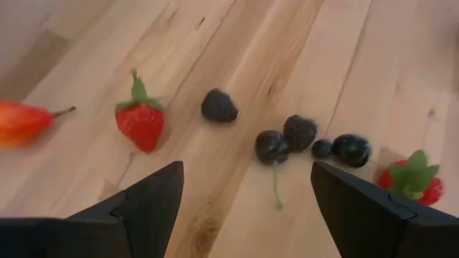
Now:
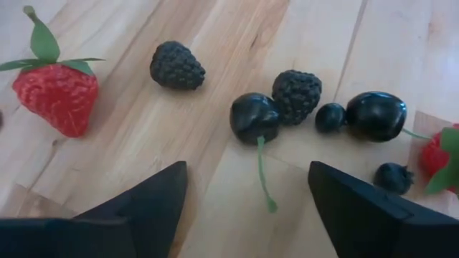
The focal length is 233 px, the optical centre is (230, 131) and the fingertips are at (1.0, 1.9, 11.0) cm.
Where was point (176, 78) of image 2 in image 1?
[218, 116]
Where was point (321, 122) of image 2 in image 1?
[315, 152]
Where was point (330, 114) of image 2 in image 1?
[322, 147]
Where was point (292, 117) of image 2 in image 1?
[297, 147]
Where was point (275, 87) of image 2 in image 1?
[285, 125]
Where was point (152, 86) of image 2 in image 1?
[198, 117]
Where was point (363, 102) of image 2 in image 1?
[344, 141]
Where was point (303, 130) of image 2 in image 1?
[303, 156]
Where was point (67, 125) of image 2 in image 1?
[145, 145]
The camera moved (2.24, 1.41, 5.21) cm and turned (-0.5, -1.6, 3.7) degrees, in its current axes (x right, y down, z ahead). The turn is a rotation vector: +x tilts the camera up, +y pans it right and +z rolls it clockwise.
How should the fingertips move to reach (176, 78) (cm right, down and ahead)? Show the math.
Match in image 1: (218, 116)
Lens distortion: small
Without the rotation = (218, 116) rotated by (0.5, 1.6, -3.7) degrees = (223, 115)
Parallax in x = 223 - 176 = 47 px
Pixels from centre = 223 - 230 = -7 px
Depth = (focal length · move right - pixels from centre · move ahead) / parallax = (233 · 2.24 - (-7) · 5.21) / 47 = (521.92 - (-36.47)) / 47 = 558.39 / 47 = 11.9 cm
Right of the camera = (x - centre x) · depth / focal length = (176 - 230) · 11.9 / 233 = -2.8 cm
Down from the camera = (y - centre y) · depth / focal length = (78 - 131) · 11.9 / 233 = -2.7 cm
From the fingertips = (right, down, depth) - fingertips = (-2.8, -2.7, 11.9) - (1.0, 1.9, 11.0) = (-3.8, -4.6, 0.9) cm
Would closing now pinch that exact spot? no
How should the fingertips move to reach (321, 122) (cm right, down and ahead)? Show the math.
Match in image 1: (315, 152)
Lens distortion: small, but the parallax is too slight for a reliable depth
Depth ≈ 11.6 cm
Right of the camera = (x - centre x) · depth / focal length = (321 - 230) · 11.6 / 233 = 4.5 cm
Down from the camera = (y - centre y) · depth / focal length = (122 - 131) · 11.6 / 233 = -0.4 cm
From the fingertips = (right, down, depth) - fingertips = (4.5, -0.4, 11.6) - (1.0, 1.9, 11.0) = (3.5, -2.3, 0.6) cm
Would closing now pinch that exact spot? no
